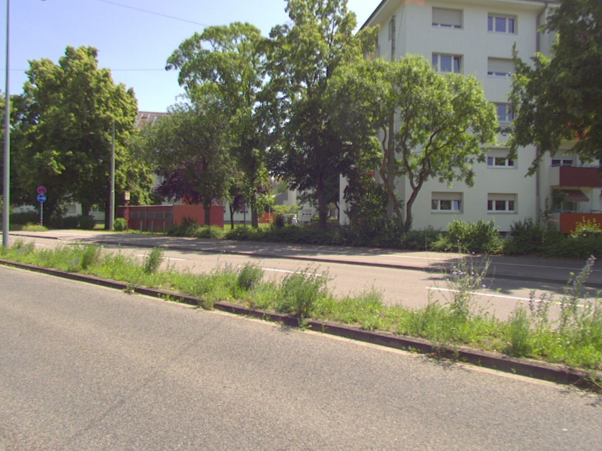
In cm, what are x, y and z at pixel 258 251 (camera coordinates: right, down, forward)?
(-162, 98, 1892)

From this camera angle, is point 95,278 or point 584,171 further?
point 584,171

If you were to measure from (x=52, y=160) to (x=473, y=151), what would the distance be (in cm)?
3573

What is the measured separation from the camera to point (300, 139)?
72.6ft

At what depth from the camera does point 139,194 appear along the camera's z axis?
163ft

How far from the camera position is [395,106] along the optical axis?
19463mm

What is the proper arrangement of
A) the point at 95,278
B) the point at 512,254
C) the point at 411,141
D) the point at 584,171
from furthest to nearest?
the point at 584,171 → the point at 411,141 → the point at 512,254 → the point at 95,278

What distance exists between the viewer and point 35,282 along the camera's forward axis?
10.0 metres

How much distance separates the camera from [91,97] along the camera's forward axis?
148ft

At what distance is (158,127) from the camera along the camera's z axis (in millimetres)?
31443

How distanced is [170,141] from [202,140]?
4.04 meters

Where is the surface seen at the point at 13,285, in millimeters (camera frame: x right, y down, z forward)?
(-5589, 1134, 9648)

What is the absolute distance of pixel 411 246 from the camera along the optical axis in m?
19.6

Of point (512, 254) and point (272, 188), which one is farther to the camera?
point (272, 188)

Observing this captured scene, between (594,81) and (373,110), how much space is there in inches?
453

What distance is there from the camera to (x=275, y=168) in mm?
24131

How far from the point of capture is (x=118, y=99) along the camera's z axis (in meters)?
45.7

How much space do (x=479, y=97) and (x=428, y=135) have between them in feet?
12.6

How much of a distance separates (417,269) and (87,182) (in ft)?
134

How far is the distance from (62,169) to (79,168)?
3327 millimetres

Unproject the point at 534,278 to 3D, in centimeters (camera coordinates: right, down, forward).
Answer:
(568, 124, 1160)

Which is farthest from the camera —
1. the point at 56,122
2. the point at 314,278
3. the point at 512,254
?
the point at 56,122

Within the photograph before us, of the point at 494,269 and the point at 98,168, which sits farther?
the point at 98,168
